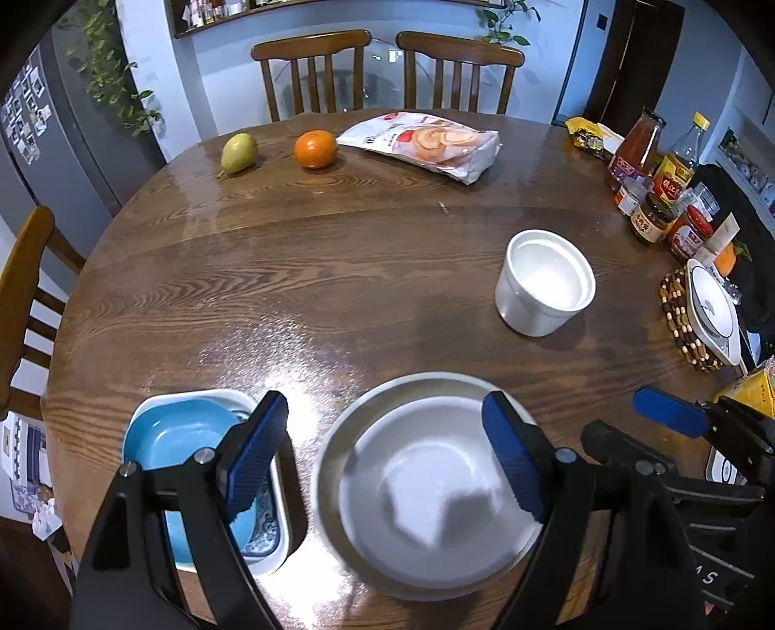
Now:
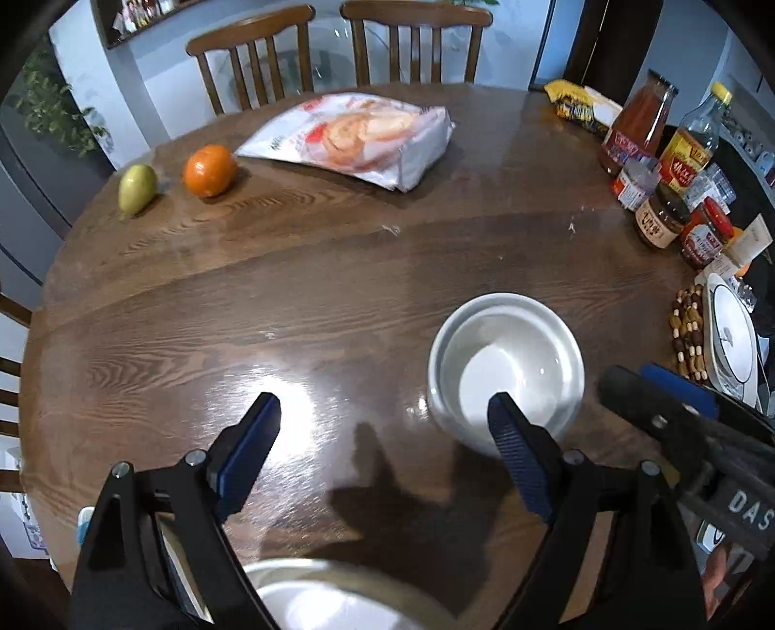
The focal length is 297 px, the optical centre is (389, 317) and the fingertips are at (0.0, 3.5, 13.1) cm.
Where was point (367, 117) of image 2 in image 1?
[443, 130]
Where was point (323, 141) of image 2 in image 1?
[413, 141]
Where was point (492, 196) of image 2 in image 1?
[527, 195]
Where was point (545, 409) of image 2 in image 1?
[571, 303]
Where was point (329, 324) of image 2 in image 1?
[424, 255]
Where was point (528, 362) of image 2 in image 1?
[558, 281]
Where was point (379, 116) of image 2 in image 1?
[452, 130]
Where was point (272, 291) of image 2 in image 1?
[378, 233]
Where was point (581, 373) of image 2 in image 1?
[593, 290]
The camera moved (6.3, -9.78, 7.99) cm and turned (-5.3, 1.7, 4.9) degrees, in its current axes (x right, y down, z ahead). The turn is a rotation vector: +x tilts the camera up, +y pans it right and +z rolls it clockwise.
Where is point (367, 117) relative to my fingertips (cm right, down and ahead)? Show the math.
Match in image 1: (443, 130)
Lens distortion: too large to triangulate
Depth ~ 23.9 cm
Right of the camera ~ -2.1 cm
Down from the camera ~ -19.3 cm
Offset = (right, down, depth) - fingertips = (-2.1, -19.3, 23.9) - (0.0, 3.5, 13.1) = (-2.1, -22.8, 10.8) cm
Would closing now pinch that exact spot? no
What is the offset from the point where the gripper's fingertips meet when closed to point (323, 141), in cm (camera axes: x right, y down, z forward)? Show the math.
Match in image 1: (413, 141)
Lens distortion: too large to triangulate
Depth ~ 24.2 cm
Right of the camera ~ -6.2 cm
Down from the camera ~ -16.7 cm
Offset = (right, down, depth) - fingertips = (-6.2, -16.7, 24.2) - (0.0, 3.5, 13.1) = (-6.2, -20.2, 11.1) cm
Would closing now pinch that exact spot? no
